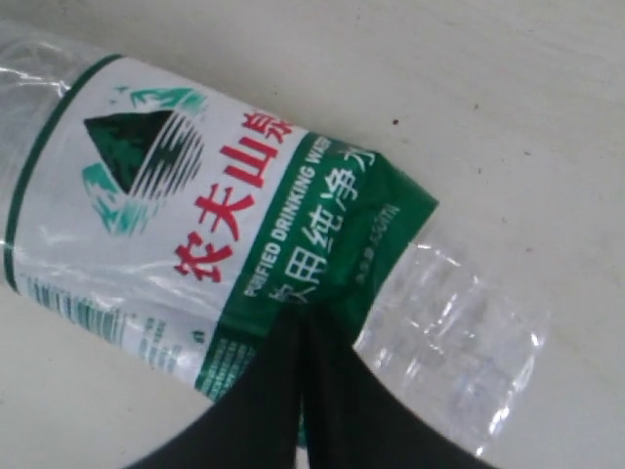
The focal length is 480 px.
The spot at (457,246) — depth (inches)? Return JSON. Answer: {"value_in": 4.8}
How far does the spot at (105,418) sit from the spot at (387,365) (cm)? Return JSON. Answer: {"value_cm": 10.3}
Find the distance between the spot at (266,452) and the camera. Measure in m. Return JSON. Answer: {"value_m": 0.061}
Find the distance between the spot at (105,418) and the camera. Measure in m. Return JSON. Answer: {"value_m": 0.170}
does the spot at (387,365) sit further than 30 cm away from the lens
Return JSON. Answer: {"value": false}
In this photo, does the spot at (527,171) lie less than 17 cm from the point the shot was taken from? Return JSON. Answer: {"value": true}
